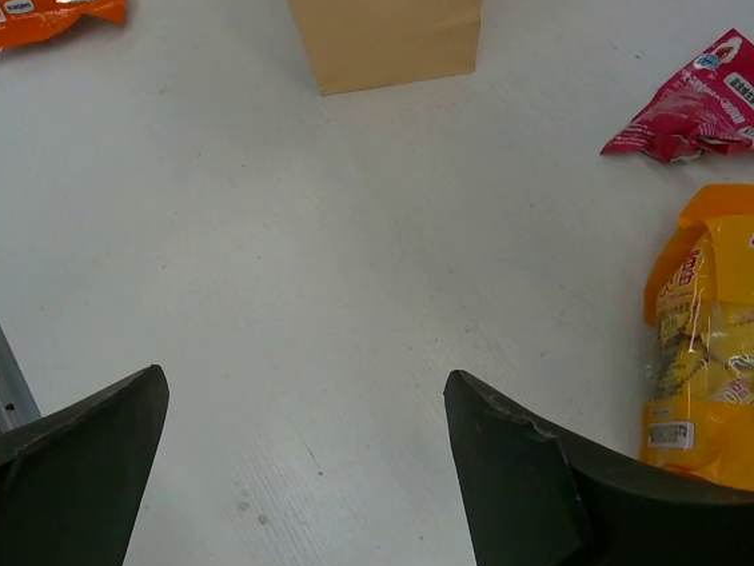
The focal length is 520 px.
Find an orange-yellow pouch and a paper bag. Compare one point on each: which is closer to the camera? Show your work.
Orange-yellow pouch: pixel (4, 22), depth: about 41.8 cm
Paper bag: pixel (367, 42), depth: about 33.2 cm
Depths: 33.2 < 41.8
Answer: paper bag
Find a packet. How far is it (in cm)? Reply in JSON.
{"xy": [702, 110], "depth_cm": 30.4}
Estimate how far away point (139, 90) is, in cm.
41.5
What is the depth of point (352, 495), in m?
0.33
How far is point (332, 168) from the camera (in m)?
0.37
